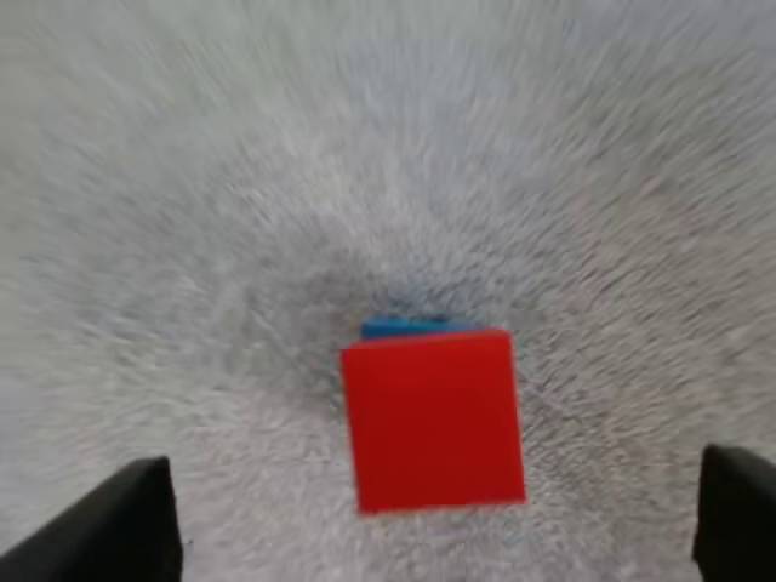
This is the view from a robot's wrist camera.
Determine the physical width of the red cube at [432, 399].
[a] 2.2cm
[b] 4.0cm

[b] 4.0cm

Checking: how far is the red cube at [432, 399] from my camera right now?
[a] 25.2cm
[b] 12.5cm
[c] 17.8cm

[c] 17.8cm

